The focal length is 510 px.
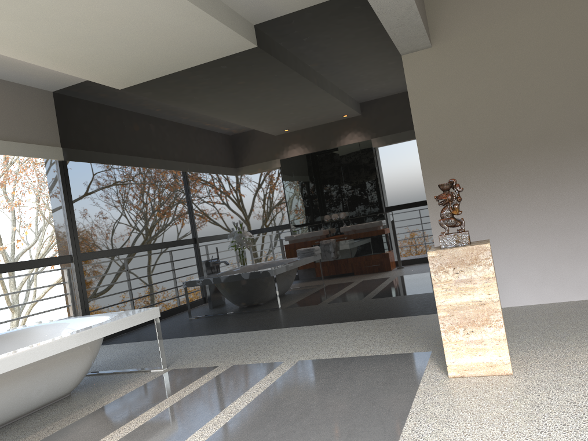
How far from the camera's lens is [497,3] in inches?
168

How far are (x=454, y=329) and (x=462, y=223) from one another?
23.3 inches

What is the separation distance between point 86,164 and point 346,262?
3.22 m

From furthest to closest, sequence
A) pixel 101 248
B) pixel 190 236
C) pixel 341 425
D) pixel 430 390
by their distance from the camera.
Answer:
pixel 101 248, pixel 190 236, pixel 430 390, pixel 341 425

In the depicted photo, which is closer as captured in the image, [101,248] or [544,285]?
[544,285]

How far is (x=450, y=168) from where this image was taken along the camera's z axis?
14.6 feet

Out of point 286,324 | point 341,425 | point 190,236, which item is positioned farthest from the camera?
point 190,236

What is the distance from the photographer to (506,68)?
14.0 ft

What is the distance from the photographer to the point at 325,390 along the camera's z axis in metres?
2.94

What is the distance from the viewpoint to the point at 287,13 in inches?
193

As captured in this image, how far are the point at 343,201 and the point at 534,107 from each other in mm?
1794

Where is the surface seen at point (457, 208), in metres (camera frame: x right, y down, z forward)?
(0.91, -0.06, 2.87)

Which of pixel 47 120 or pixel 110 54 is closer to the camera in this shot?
pixel 110 54

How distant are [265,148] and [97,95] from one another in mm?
2171

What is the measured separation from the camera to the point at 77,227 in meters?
5.95

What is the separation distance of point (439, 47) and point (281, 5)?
149 centimetres

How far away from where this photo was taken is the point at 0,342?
160 inches

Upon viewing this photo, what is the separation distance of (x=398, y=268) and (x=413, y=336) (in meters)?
0.89

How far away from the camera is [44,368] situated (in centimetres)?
336

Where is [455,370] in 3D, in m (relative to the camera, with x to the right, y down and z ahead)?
(0.87, 0.81, 2.79)

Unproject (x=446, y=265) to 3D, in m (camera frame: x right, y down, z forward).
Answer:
(0.83, 0.24, 2.79)

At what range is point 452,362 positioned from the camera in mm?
2796
